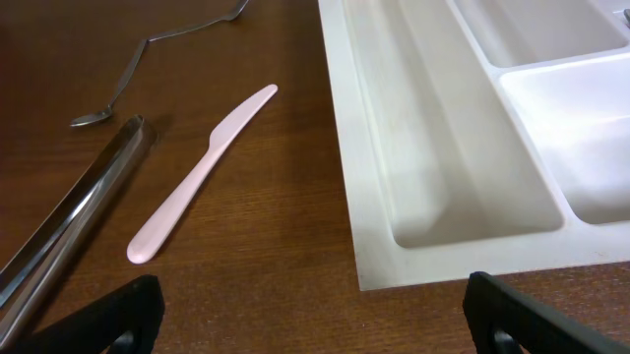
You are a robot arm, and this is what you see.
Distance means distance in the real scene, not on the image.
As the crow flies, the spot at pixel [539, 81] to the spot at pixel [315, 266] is 0.173 m.
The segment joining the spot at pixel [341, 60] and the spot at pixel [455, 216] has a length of 0.122 m.
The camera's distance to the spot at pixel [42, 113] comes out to 0.318 m.
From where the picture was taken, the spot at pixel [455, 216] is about 0.194 m away.
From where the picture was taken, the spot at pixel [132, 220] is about 0.232 m away.
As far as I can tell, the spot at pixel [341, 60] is 0.208 m from the camera.
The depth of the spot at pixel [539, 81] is 0.187 m.
